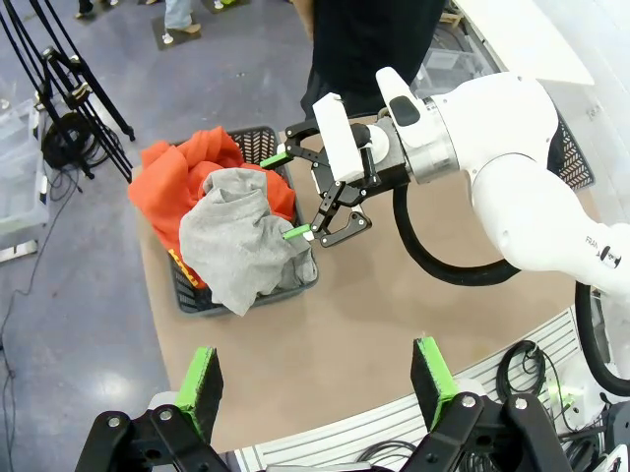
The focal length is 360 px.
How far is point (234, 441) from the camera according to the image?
1.815ft

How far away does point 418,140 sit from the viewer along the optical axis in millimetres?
320

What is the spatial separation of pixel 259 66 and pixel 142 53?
2.612 feet

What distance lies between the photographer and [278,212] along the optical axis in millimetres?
561

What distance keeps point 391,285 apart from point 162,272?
17.34 inches

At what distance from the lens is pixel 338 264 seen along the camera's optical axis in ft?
2.230

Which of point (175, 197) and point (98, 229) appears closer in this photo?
point (175, 197)

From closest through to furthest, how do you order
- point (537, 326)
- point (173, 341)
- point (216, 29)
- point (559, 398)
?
point (173, 341), point (537, 326), point (559, 398), point (216, 29)

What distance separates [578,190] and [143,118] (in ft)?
6.455

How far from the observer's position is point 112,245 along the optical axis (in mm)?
1494

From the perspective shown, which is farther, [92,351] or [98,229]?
[98,229]

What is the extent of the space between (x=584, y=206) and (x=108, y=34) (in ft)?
9.232

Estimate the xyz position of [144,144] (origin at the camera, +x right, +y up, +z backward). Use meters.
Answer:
(-0.886, 0.485, -1.677)

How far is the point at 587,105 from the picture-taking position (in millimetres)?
1489

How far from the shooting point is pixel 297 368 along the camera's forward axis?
61.0 centimetres

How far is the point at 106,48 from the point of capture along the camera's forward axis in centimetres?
187.6

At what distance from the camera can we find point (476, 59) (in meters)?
2.069

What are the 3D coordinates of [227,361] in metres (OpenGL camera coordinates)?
(-0.154, -0.223, -0.599)

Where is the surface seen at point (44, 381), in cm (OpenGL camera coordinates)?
(-127.1, -68.3, -123.8)

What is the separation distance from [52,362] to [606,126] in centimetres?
307.9

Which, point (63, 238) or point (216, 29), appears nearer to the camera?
point (63, 238)

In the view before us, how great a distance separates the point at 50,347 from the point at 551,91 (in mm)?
3082

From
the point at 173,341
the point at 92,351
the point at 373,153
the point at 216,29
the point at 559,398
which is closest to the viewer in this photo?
the point at 373,153
